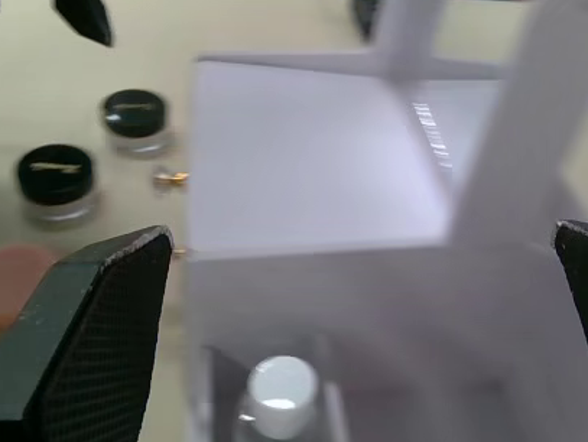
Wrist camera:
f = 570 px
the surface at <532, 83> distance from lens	17.8 centimeters
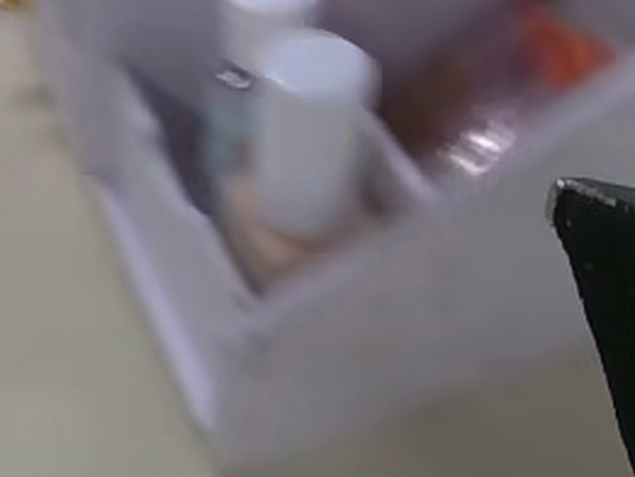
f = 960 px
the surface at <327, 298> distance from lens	22.9 centimeters
